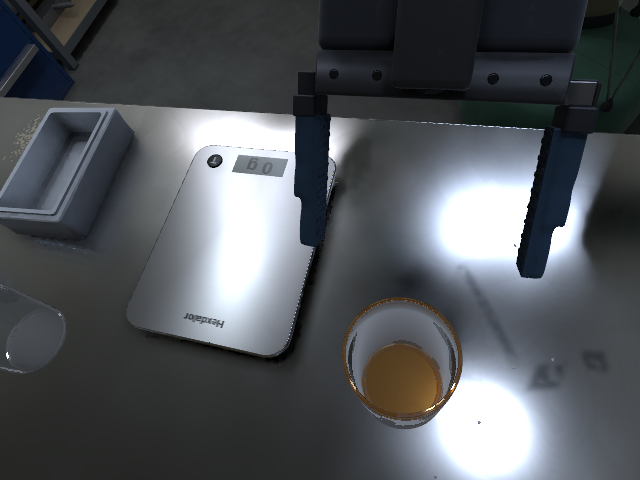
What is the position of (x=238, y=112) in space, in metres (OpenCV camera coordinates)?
(-0.103, -0.161, 0.522)

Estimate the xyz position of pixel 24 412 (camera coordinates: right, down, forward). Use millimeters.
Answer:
(-279, 163, 391)

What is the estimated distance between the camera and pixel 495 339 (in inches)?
13.65

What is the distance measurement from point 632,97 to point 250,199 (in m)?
1.16

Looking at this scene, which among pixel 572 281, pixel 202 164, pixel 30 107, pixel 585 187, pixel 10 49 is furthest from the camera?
pixel 10 49

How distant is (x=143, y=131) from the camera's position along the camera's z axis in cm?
53.7

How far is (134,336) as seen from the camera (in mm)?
407

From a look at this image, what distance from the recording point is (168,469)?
346 millimetres

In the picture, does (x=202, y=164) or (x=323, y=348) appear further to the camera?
(x=202, y=164)

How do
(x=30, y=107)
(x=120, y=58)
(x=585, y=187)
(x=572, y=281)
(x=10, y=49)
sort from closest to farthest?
(x=572, y=281)
(x=585, y=187)
(x=30, y=107)
(x=10, y=49)
(x=120, y=58)

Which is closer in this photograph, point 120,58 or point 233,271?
point 233,271

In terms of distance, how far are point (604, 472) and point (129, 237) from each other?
47.9 centimetres

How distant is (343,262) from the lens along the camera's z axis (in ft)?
1.32

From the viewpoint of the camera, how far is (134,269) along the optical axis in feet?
1.45

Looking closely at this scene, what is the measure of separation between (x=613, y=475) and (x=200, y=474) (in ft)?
1.02

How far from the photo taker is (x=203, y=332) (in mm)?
376

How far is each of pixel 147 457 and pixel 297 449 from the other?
13.1 centimetres

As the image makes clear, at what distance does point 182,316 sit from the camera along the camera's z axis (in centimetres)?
38.7

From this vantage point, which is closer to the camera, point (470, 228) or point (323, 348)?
point (323, 348)

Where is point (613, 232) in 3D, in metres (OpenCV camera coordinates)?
(0.262, -0.007, 0.370)

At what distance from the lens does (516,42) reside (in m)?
0.17

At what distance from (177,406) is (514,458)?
0.913 ft

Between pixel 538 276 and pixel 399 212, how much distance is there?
8.42 inches
